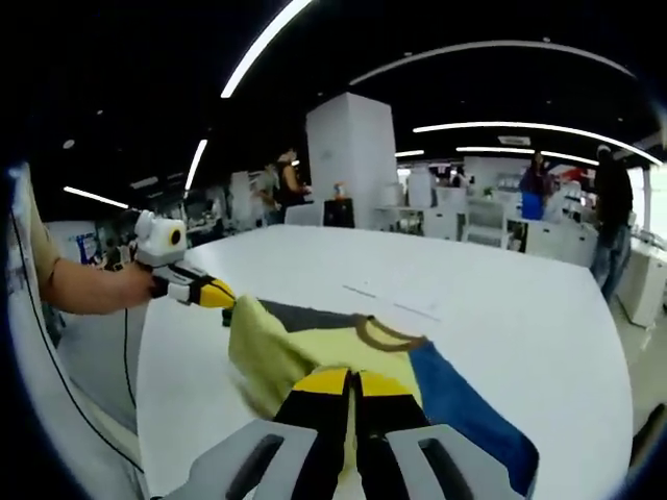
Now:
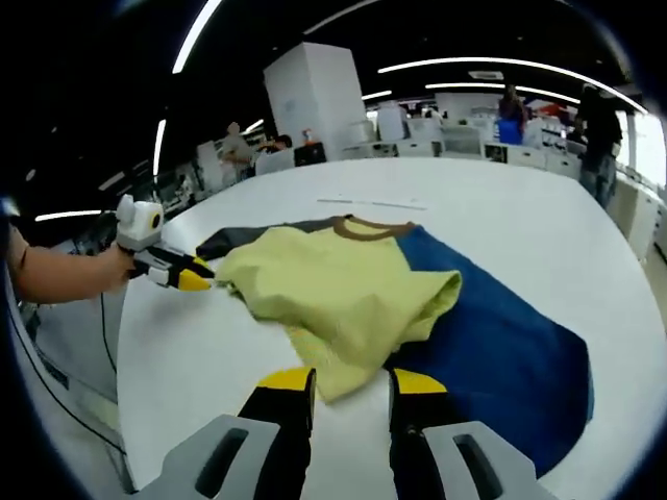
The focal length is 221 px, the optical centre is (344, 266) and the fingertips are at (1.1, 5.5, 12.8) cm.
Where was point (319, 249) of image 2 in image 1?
[340, 350]
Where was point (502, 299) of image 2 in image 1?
[481, 412]
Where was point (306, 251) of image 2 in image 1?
[329, 350]
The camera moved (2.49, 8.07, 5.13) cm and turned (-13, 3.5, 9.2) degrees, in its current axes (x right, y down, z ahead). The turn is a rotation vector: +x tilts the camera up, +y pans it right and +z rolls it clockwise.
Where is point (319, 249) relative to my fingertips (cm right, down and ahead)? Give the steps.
Same point in image 1: (340, 350)
Lens distortion: too large to triangulate
Estimated depth ≈ 29.1 cm
Right of the camera = (x - centre x) · depth / focal length = (319 - 344) · 29.1 / 221 = -3.3 cm
Down from the camera = (y - centre y) · depth / focal length = (249 - 266) · 29.1 / 221 = -2.2 cm
Offset = (right, down, depth) - fingertips = (-3.3, -2.2, 29.1) - (1.1, 5.5, 12.8) = (-4.4, -7.7, 16.3) cm
Is that point where the fingertips would close? no
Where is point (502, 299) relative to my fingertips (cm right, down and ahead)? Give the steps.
Same point in image 1: (481, 412)
Lens distortion: too large to triangulate
Estimated depth ≈ 16.2 cm
Right of the camera ≈ 14.4 cm
Down from the camera ≈ 3.0 cm
Offset = (right, down, depth) - fingertips = (14.4, 3.0, 16.2) - (1.1, 5.5, 12.8) = (13.3, -2.5, 3.4) cm
Is that point where the fingertips would close? no
